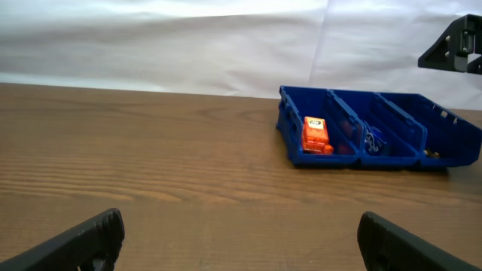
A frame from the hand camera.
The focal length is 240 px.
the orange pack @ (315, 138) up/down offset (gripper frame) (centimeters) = 11 down
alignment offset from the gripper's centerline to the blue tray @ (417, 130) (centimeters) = 27 to the right; 9 down
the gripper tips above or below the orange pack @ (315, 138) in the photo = below
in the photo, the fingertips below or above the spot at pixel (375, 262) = above
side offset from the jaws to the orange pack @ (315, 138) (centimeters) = 11 to the right
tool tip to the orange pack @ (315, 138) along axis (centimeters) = 29
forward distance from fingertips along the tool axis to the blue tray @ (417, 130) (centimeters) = 29
